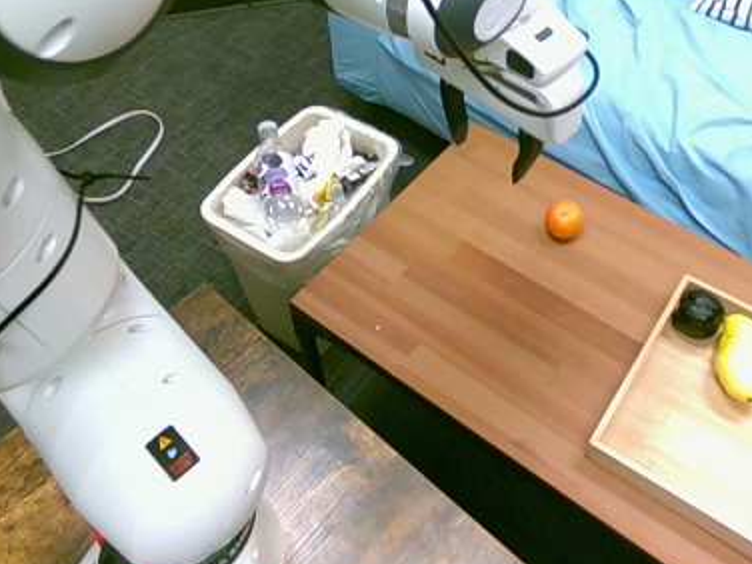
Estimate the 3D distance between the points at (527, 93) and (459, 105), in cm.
13.1
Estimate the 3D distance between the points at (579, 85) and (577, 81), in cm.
0.6
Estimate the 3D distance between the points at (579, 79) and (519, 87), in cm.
5.9
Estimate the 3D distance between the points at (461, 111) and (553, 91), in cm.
17.5
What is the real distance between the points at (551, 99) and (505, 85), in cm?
6.6
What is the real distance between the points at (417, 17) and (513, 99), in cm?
19.1
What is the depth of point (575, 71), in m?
0.741
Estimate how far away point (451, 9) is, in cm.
61.2
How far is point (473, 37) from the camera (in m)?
0.636
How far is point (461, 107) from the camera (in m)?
0.882
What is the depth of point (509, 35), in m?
0.720
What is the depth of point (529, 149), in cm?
83.3
